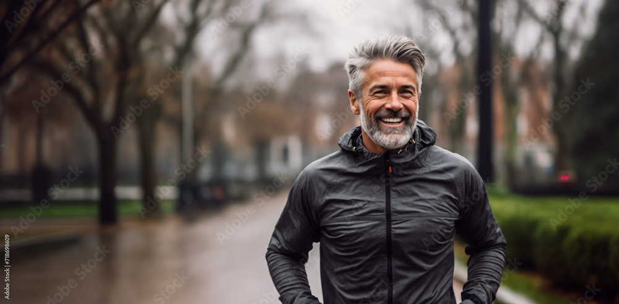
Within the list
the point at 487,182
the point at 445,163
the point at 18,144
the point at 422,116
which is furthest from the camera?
the point at 18,144

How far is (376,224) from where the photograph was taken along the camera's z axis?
6.82ft

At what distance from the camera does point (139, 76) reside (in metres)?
21.1

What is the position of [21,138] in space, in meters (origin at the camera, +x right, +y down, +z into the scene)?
(-13.82, -0.62, 30.03)

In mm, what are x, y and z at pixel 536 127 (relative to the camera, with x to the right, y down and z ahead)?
(11286, -1232, 31078)

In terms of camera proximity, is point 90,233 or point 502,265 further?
point 90,233

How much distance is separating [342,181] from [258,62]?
2765cm

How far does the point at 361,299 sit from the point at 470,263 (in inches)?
18.8

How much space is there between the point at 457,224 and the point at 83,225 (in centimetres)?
1959

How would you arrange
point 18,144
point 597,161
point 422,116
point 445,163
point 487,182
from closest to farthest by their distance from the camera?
point 445,163, point 487,182, point 597,161, point 422,116, point 18,144

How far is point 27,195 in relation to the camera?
35.7 meters

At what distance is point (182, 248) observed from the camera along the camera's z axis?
1391 centimetres

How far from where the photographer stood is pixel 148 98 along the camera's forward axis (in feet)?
73.4

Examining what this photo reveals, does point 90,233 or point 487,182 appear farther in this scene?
point 90,233

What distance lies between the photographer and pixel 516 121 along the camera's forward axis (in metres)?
24.4

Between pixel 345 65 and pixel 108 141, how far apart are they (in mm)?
18158

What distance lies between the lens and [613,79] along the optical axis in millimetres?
22188

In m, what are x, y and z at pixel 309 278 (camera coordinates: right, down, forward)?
(0.00, 1.84, 9.07)

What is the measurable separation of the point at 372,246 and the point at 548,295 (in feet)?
18.0

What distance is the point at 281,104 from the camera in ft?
123

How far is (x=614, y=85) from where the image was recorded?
72.3 ft

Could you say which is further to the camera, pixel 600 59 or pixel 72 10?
pixel 600 59

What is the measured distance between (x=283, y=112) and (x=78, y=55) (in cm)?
1819
